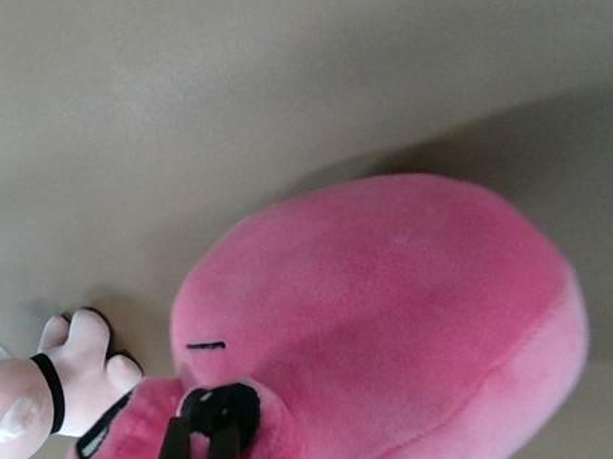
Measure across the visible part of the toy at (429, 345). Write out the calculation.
Physical size ≈ 16.7 cm
Edge pixels: (171, 339), (586, 350)
Size in pixels = sqrt((586 - 171)^2 + (350 - 339)^2) = 415 px
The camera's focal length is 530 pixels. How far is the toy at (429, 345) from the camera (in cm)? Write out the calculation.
Depth = focal length * physical size / size in pixels = 530 * 16.7 / 415 = 21.3 cm
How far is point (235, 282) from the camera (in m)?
0.225
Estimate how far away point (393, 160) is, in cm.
30.9
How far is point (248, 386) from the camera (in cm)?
15.9
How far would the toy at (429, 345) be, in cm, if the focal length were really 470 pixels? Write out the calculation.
Depth = focal length * physical size / size in pixels = 470 * 16.7 / 415 = 18.9 cm
